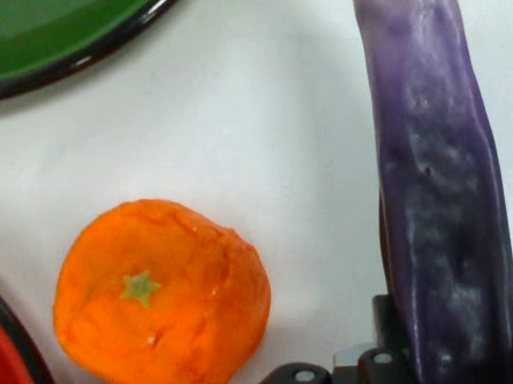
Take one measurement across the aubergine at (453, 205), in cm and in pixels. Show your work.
Physical size ≈ 2.8 cm
Endpoints: (381, 214), (502, 200)
Size in the image = √((502 − 381)² + (214 − 200)²) = 122 px
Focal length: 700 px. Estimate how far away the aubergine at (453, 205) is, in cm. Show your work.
Distance = focal length × physical size ÷ size in the image = 700 × 2.8 ÷ 122 = 16.1 cm
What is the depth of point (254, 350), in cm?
22.6
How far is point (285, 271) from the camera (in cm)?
23.9
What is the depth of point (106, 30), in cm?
21.4
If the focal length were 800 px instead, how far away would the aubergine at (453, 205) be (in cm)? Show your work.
Distance = focal length × physical size ÷ size in the image = 800 × 2.8 ÷ 122 = 18.4 cm
